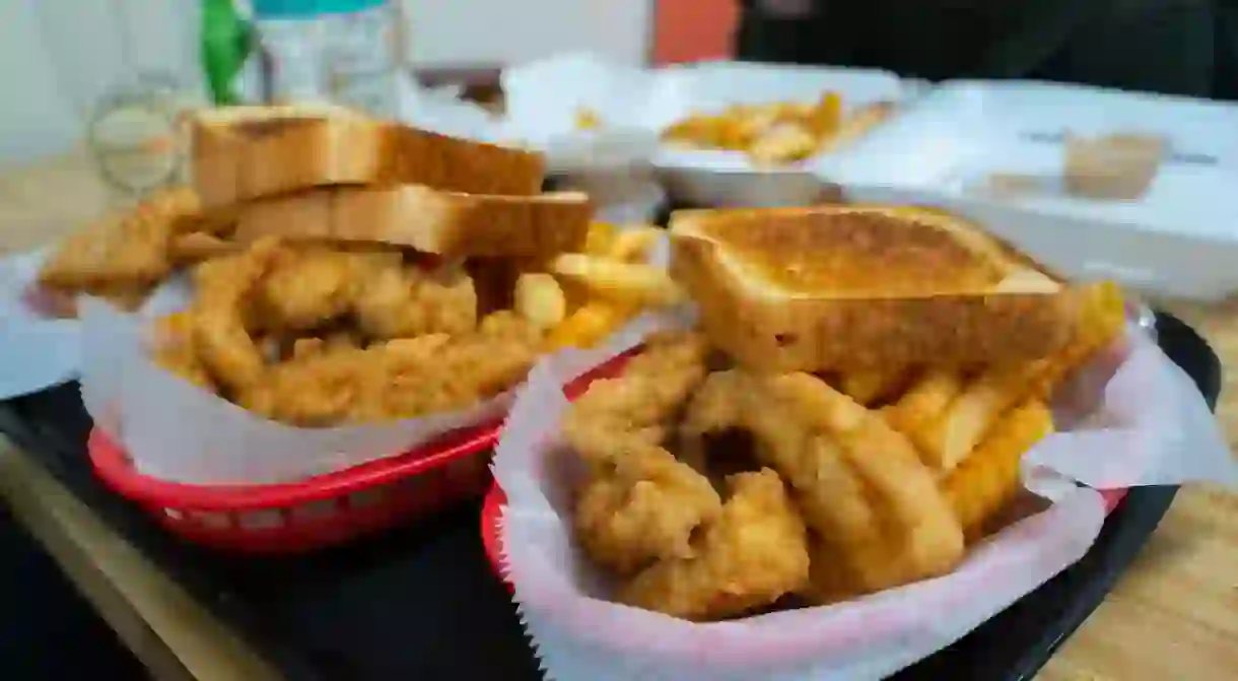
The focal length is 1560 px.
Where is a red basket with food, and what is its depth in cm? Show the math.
Position in the image: (336, 321)
Edges: (83, 395), (658, 231)
Size in pixels = √((658 − 83)² + (395 − 231)²) = 598 px
Real size ≈ 21.4 cm
Distance from the camera = focal length × real size ÷ size in pixels = 1560 × 21.4 ÷ 598 = 55.8 cm
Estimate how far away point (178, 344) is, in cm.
53.2
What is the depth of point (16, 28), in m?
1.072
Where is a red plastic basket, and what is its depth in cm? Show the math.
Position in the image: (317, 495)
Edges: (117, 491), (625, 361)
Size in pixels = √((625 − 117)² + (491 − 361)²) = 524 px
Real size ≈ 17.1 cm
Distance from the camera = focal length × real size ÷ size in pixels = 1560 × 17.1 ÷ 524 = 50.9 cm
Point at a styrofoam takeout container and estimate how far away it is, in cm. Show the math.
Position in the image: (668, 106)
Edges: (507, 113), (920, 90)
Size in pixels = √((920 − 507)² + (113 − 90)²) = 414 px
Real size ≈ 25.1 cm
Distance from the camera = focal length × real size ÷ size in pixels = 1560 × 25.1 ÷ 414 = 94.6 cm
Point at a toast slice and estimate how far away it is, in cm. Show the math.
Position in the image: (865, 287)
Edges: (671, 269), (1073, 310)
Size in pixels = √((1073 − 671)² + (310 − 269)²) = 404 px
Real size ≈ 13.1 cm
Distance from the camera = focal length × real size ÷ size in pixels = 1560 × 13.1 ÷ 404 = 50.6 cm
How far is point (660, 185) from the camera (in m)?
0.794
